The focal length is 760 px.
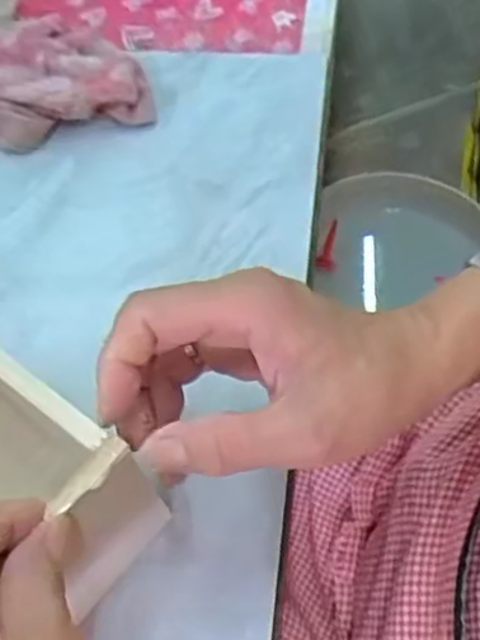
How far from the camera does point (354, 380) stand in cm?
27.4

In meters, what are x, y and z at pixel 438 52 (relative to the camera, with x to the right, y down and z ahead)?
(0.414, -0.548, 1.602)

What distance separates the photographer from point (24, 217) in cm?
46.6

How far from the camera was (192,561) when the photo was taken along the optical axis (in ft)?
1.123

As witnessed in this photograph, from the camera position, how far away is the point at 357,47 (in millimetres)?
1457

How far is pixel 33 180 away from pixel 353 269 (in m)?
0.486

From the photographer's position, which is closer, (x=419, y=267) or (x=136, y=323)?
(x=136, y=323)

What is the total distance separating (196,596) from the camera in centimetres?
33.4

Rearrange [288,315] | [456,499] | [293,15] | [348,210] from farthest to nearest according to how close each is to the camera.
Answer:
1. [348,210]
2. [293,15]
3. [456,499]
4. [288,315]

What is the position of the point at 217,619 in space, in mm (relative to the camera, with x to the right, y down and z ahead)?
(-10, 134, 328)

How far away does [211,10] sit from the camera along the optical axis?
0.554 meters

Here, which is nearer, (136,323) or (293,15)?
(136,323)

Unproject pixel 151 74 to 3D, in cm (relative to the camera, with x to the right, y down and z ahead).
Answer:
(-5.5, -15.4, 50.8)

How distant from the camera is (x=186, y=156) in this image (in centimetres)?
47.2

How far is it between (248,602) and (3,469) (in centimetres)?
14.1

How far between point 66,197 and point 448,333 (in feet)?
0.862

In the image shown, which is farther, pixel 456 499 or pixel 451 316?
pixel 456 499

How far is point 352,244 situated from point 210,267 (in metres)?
0.485

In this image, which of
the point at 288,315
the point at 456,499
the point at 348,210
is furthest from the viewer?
the point at 348,210

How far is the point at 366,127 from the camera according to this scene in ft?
4.698

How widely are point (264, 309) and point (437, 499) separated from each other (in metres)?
0.151

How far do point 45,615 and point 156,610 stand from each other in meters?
0.114

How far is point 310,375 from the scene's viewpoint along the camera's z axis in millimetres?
273
